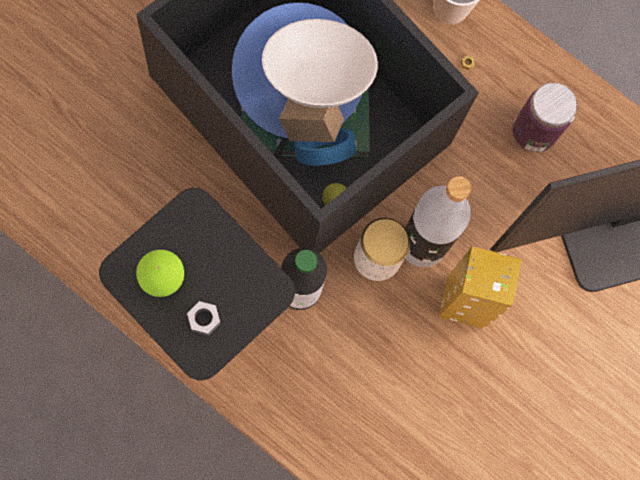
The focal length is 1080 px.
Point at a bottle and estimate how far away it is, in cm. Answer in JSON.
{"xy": [438, 222], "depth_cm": 149.4}
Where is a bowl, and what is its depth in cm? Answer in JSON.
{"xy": [319, 63], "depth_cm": 161.4}
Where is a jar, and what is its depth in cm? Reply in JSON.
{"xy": [544, 117], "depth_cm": 164.0}
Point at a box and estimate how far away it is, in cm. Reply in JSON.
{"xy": [480, 287], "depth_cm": 149.9}
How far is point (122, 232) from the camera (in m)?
1.678
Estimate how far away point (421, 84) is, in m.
1.649
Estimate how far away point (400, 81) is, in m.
1.708
